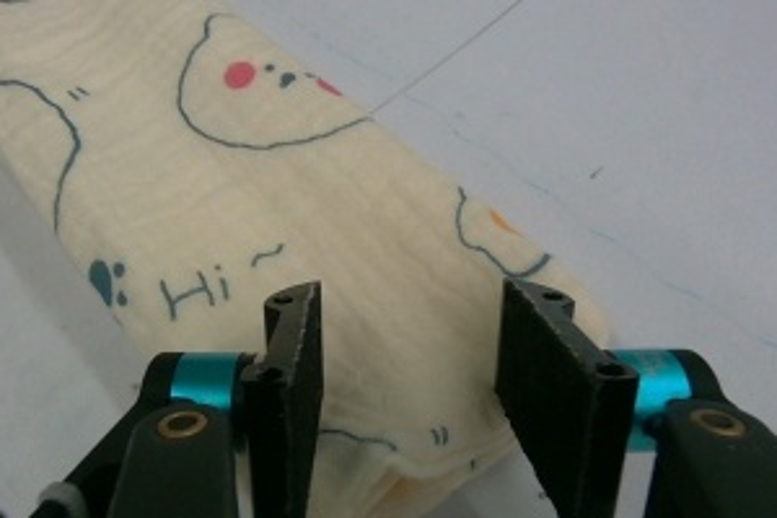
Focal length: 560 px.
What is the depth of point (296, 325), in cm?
7.9
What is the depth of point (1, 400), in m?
0.131
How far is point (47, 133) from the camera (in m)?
0.130
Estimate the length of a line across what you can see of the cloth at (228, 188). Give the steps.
Actual size ≈ 8.5 cm
Endpoints: (88, 356), (320, 80)
Size in pixels = √((320 - 88)² + (356 - 80)²) = 361 px
